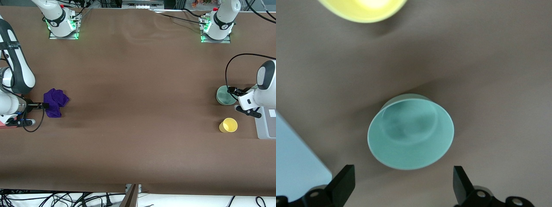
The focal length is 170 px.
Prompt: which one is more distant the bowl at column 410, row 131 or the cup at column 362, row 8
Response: the bowl

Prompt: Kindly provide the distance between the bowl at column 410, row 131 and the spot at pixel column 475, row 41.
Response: 0.169 m

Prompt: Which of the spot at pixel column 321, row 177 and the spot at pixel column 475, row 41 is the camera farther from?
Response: the spot at pixel column 321, row 177

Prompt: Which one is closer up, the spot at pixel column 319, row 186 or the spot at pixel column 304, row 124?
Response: the spot at pixel column 304, row 124

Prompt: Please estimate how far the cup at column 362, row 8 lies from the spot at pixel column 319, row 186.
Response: 0.312 m

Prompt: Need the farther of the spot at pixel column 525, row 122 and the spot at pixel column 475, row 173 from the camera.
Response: the spot at pixel column 475, row 173

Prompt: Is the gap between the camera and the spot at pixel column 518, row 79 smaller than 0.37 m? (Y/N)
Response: Y

